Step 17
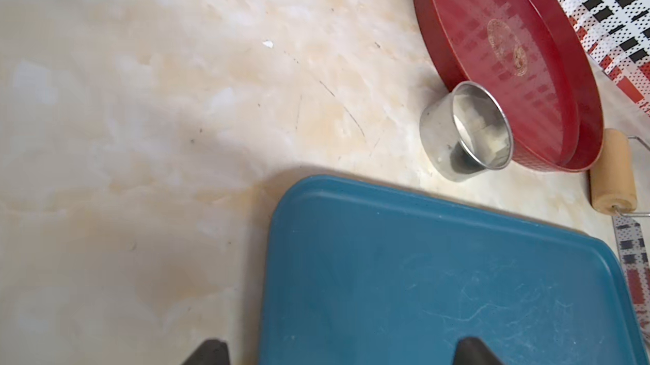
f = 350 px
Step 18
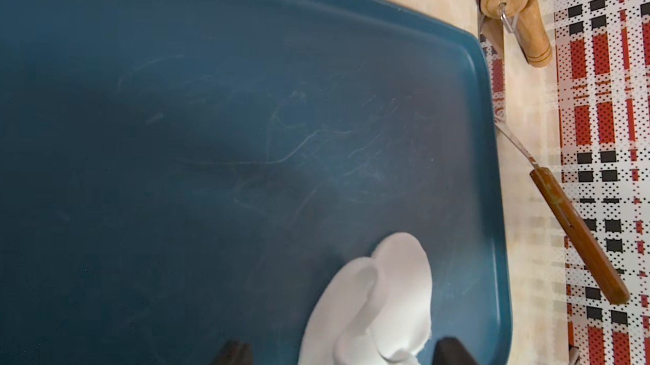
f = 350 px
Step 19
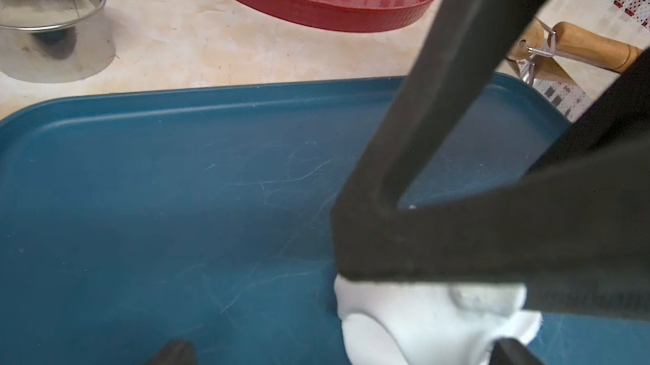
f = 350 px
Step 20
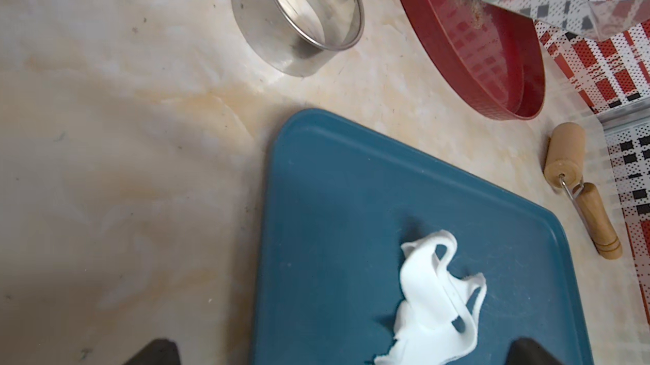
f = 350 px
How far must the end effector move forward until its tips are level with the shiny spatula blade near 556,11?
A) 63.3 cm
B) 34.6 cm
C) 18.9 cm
B)

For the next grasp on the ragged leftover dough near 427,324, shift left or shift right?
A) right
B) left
A)

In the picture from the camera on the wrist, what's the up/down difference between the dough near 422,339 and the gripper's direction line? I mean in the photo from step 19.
Up by 0.2 cm

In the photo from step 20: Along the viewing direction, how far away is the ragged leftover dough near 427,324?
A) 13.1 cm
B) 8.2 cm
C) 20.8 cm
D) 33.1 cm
C)

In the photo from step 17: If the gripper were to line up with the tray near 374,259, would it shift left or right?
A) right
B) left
A)

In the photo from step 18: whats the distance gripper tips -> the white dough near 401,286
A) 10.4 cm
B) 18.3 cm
A)

